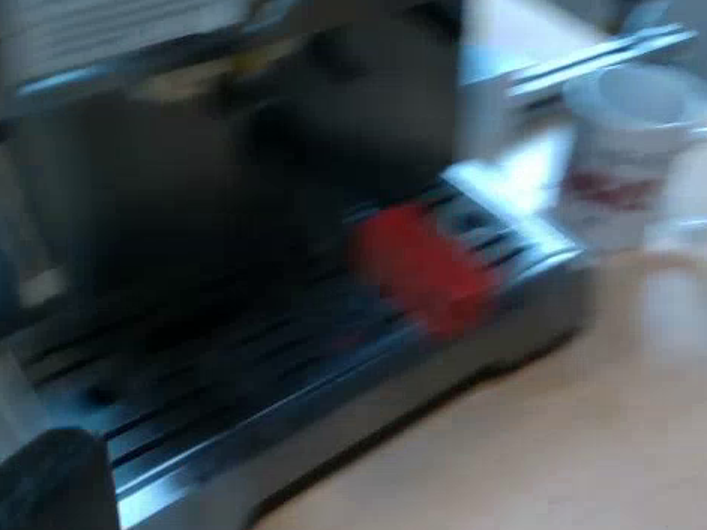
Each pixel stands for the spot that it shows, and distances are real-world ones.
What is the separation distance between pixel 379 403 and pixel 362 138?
0.524 ft

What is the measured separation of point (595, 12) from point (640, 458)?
95.2 centimetres

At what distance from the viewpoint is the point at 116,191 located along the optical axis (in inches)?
17.17

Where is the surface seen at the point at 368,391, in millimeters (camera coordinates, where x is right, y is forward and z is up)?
(7, 435, -61)

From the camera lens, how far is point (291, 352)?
44.4 centimetres

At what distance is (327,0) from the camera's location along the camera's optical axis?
31.5cm

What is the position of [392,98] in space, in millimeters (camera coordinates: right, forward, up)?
(22, 517, 94)

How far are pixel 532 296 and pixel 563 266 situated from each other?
0.100ft

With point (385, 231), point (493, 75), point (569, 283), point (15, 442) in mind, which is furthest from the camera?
point (493, 75)

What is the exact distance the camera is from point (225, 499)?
0.398 metres

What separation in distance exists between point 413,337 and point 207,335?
102 mm

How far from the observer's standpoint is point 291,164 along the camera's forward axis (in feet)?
1.634

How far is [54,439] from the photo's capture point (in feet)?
0.374

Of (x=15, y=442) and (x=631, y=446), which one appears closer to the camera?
(x=15, y=442)

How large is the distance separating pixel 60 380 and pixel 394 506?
0.167 meters

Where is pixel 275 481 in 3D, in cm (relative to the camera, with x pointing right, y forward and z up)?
(-3.6, 41.6, -9.9)

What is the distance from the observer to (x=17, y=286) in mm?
434

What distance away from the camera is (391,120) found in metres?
0.527

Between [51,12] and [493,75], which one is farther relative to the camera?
[493,75]

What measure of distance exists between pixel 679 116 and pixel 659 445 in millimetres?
228

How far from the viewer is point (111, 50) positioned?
0.892 ft

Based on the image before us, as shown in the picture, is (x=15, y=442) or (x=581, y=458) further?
(x=581, y=458)

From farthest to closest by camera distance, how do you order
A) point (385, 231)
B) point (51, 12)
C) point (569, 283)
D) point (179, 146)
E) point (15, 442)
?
point (569, 283)
point (179, 146)
point (15, 442)
point (385, 231)
point (51, 12)
